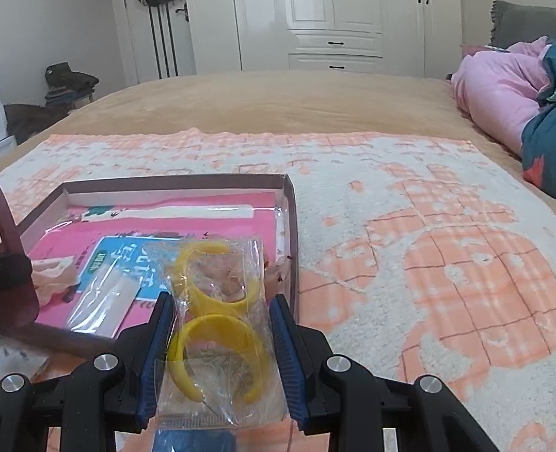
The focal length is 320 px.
Seen from the camera, point (208, 324) lies at a depth of 10.5 centimeters.
Point (234, 302) and point (305, 223) are 23.2 centimeters apart.
From the viewpoint of this photo, point (370, 29) is 217.5 centimeters away.
